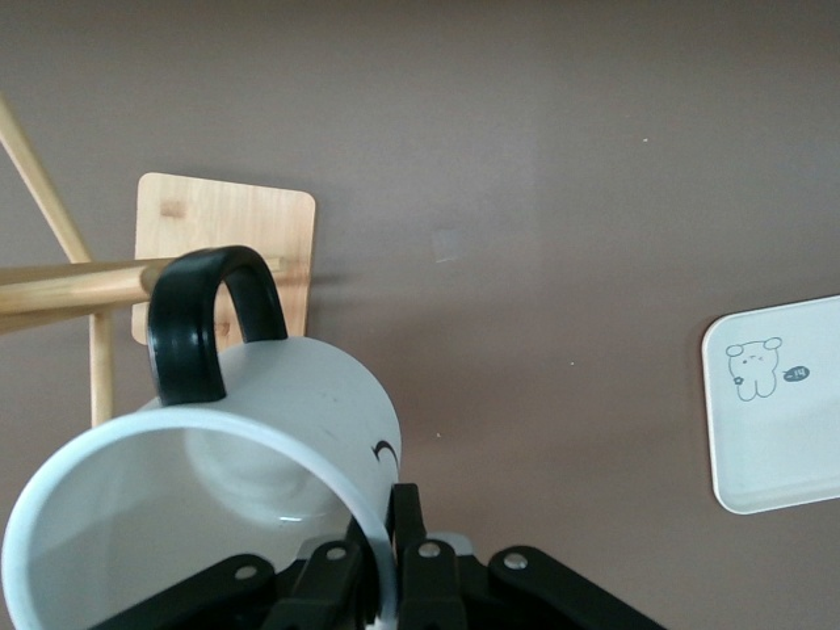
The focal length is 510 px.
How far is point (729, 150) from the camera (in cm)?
49.7
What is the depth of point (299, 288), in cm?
48.4
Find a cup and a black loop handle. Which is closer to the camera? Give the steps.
Cup: pixel (162, 473), depth ≈ 17.6 cm
Black loop handle: pixel (181, 335), depth ≈ 12.2 cm
Compare the depths: 12.2 < 17.6
Answer: black loop handle
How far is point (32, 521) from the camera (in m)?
0.125
